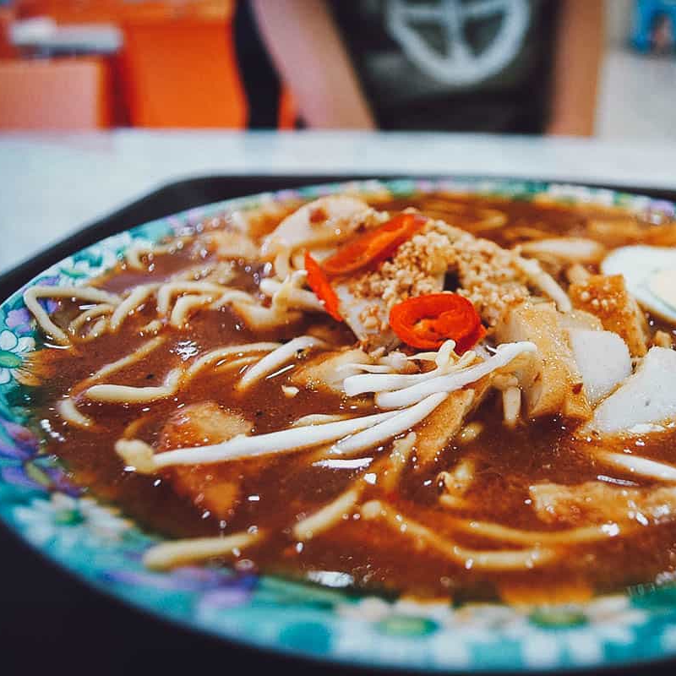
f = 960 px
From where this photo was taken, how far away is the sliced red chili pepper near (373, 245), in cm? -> roughly 25.3 centimetres
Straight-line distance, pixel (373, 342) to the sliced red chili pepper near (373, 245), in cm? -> roughly 3.2 centimetres
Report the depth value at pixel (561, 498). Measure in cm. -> roughly 18.9 centimetres
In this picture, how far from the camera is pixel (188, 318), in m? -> roughly 0.247 metres
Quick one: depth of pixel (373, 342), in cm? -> roughly 23.3 centimetres
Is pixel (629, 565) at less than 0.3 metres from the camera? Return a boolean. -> true
